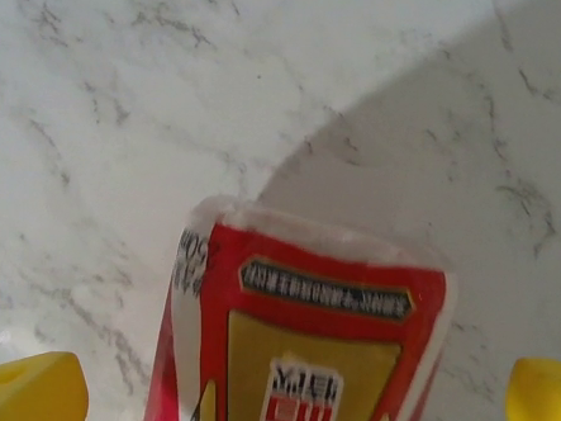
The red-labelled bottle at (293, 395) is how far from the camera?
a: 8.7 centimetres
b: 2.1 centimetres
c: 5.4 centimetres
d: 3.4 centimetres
a
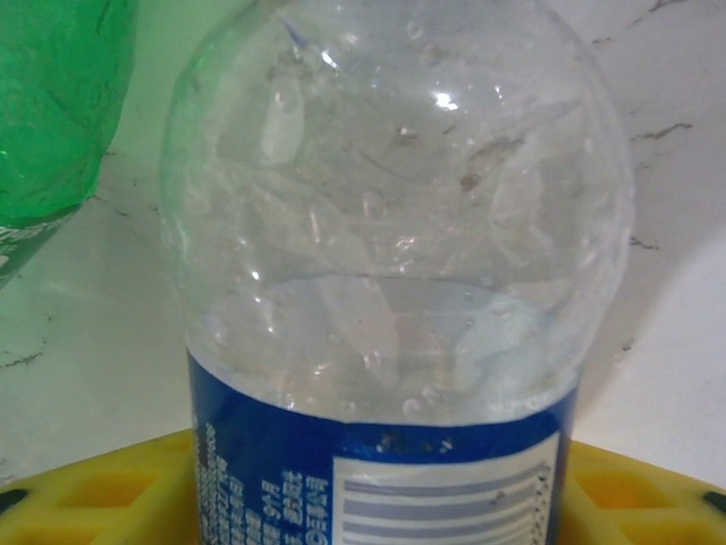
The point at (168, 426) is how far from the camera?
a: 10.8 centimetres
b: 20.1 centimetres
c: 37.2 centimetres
a
